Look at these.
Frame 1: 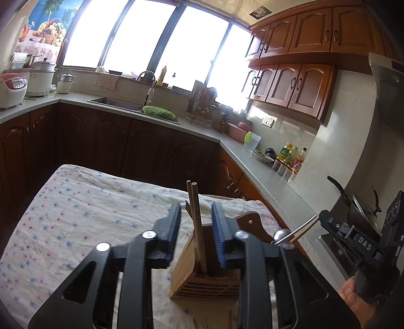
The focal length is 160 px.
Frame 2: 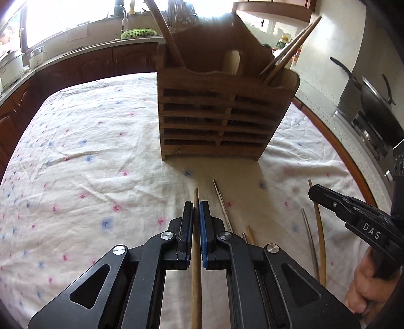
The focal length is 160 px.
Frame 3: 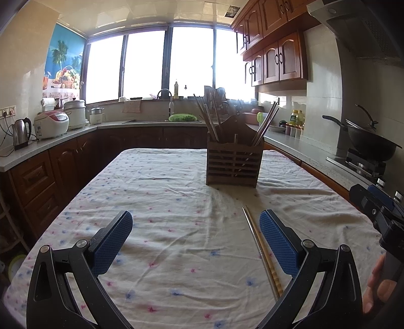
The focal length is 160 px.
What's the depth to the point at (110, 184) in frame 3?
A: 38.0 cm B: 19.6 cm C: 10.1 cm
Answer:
A
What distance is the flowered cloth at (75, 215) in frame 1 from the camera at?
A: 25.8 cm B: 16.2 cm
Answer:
A
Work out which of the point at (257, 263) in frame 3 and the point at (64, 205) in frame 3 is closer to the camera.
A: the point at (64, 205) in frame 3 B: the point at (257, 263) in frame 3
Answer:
B
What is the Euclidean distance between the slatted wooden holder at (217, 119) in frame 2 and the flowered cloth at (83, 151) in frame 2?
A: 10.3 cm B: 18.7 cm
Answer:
B
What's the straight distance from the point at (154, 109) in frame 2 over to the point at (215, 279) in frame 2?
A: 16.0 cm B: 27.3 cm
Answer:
B
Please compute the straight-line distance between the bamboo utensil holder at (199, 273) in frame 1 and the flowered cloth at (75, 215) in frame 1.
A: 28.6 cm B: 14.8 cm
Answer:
A
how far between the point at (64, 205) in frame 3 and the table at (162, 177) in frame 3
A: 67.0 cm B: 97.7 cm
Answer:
B
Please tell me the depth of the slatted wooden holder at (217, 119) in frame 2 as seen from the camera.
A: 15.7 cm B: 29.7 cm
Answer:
A
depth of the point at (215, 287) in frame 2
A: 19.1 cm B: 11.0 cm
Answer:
B
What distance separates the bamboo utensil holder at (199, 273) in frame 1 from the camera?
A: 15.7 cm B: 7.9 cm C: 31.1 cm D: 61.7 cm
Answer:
A
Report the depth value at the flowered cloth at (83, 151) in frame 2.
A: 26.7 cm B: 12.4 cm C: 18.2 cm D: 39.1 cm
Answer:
C
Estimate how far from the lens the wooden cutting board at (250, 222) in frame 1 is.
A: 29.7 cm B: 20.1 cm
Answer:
B
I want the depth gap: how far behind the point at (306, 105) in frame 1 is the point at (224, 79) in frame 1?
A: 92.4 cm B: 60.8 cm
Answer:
A
